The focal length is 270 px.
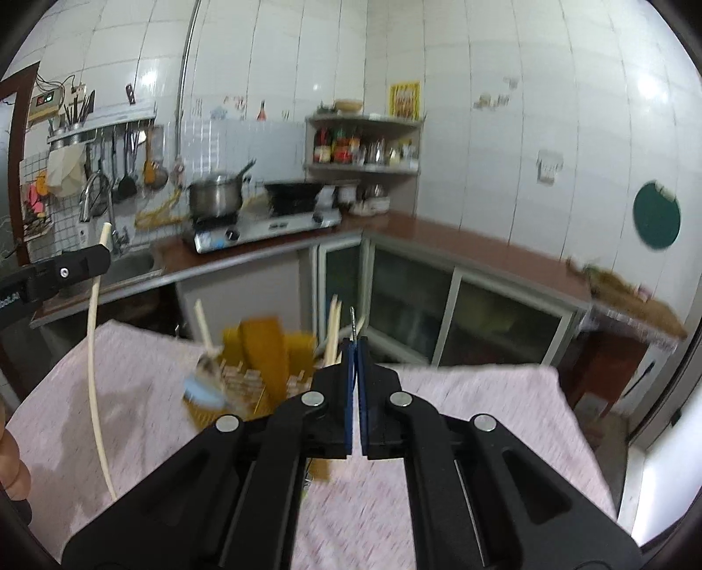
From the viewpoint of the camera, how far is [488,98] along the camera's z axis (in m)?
1.146

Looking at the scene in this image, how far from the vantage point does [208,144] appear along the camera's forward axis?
1158mm

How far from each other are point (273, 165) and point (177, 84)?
792mm

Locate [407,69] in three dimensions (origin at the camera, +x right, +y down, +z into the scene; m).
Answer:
(0.393, -1.439, 1.417)

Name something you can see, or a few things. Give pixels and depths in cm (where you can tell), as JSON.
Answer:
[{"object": "yellow-brown perforated utensil holder", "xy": [258, 364], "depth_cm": 26.4}, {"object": "metal fork", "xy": [352, 322]}, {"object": "pink flowered cloth", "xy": [461, 412]}, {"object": "brown counter", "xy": [438, 233], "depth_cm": 139.1}, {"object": "pot", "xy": [216, 197], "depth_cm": 96.1}]

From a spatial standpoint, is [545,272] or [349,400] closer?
[349,400]

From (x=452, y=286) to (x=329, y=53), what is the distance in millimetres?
1733

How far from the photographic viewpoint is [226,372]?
0.288 metres

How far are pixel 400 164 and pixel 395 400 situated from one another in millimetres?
1700

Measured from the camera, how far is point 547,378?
1.310ft

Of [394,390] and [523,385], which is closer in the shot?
[394,390]

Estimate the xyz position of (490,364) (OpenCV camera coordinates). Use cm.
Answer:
(62.6, 37.8, 105.5)

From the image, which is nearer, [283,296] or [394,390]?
[394,390]

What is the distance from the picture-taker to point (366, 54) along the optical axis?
5.193 feet

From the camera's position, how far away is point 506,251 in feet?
3.832

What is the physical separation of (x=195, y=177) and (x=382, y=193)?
119.9 centimetres

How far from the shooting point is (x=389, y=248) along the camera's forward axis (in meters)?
1.268

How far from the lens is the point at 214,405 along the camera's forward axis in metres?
0.222
